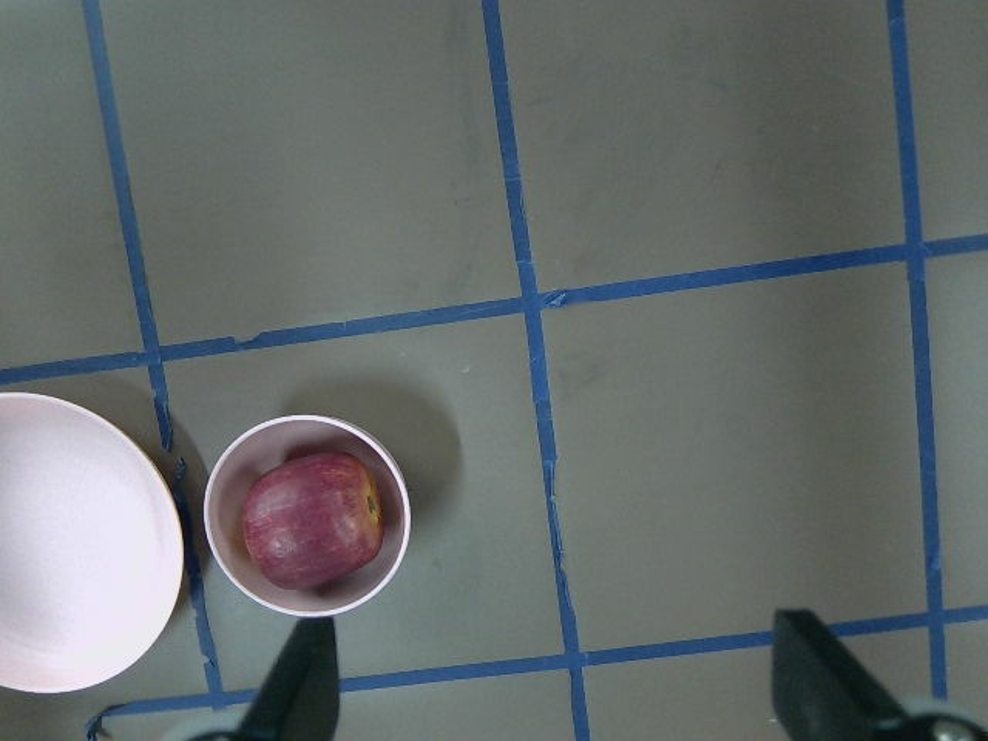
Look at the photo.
Question: With 21 in more along my pointing direction, would I still be short of the apple at [312, 522]? Yes or no?
Answer: no

Question: With 21 in more along my pointing direction, would I still be short of the bowl at [230, 473]? Yes or no?
Answer: no

Question: The bowl at [230, 473], left of the hand or right of it?
Answer: left

Question: In this wrist-cam shot, is the apple at [312, 522] on the left or the right side of the fingers?
Answer: left

